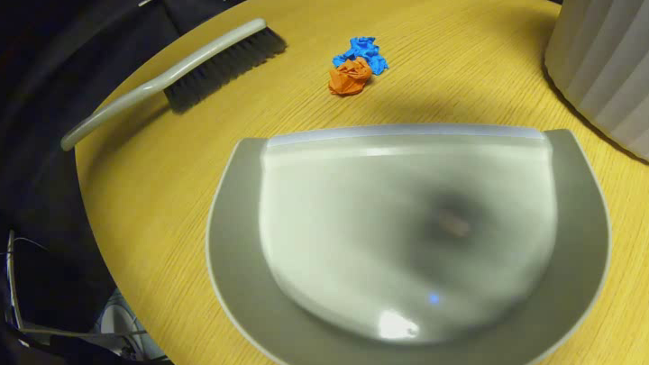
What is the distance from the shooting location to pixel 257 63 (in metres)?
0.295

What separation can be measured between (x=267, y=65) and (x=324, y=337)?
29.3 cm

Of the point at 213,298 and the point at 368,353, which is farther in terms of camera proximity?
the point at 213,298

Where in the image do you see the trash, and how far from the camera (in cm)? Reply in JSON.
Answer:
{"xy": [354, 68], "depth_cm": 22.2}

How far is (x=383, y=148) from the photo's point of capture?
0.173m

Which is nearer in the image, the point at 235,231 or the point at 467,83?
the point at 235,231

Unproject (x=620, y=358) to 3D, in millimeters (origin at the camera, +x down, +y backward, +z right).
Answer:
(117, -70, 176)

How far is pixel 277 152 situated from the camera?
0.195 meters

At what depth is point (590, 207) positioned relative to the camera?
0.334 ft

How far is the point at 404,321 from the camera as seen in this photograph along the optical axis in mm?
133

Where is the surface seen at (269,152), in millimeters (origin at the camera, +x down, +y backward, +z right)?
(-24, -196, -38)

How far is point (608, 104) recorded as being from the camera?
0.124m

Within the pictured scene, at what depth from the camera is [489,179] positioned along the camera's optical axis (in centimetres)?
14.9

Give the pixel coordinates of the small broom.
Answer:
[180,82]

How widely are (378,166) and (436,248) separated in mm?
66

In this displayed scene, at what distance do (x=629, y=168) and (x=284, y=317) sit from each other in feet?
0.911

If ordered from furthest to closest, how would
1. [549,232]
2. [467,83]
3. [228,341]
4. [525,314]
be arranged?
[467,83] → [228,341] → [549,232] → [525,314]

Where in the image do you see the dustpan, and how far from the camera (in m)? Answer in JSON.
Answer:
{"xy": [410, 249], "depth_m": 0.150}

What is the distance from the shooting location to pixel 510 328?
10.1 centimetres

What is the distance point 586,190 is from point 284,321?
183 millimetres
